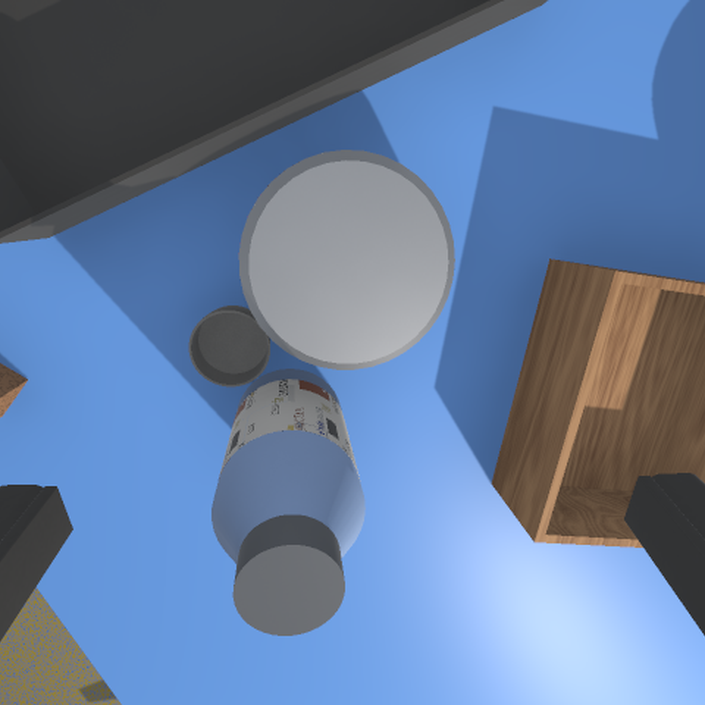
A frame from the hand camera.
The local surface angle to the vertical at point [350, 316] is 90 deg.
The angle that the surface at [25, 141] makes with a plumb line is 90 deg.
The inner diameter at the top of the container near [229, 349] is 3.2 centimeters.
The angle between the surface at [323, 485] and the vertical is 30 deg.
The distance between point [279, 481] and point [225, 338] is 9.1 centimeters.
